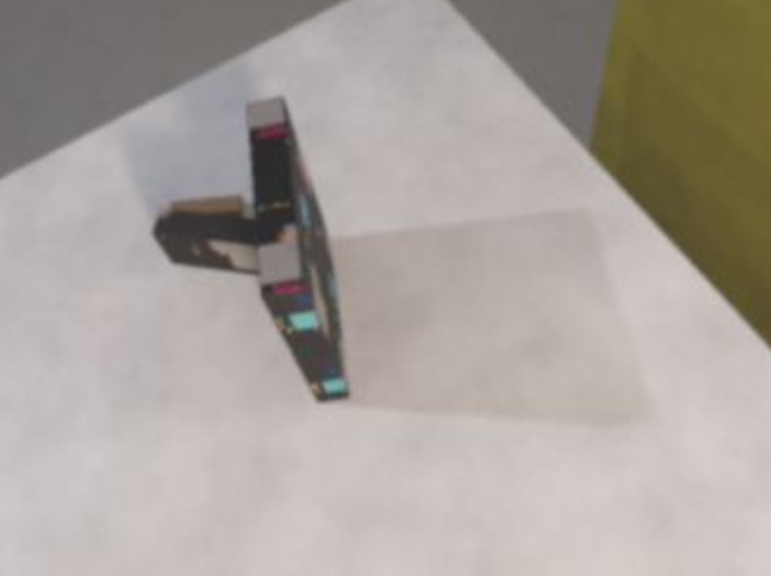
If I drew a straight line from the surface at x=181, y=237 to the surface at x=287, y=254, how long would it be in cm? 18.9
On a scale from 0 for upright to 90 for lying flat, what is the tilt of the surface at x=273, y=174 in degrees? 90
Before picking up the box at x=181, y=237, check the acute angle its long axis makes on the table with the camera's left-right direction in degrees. 11
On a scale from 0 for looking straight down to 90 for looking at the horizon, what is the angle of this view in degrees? 27
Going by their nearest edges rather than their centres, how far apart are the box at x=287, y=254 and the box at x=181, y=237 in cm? 1.6
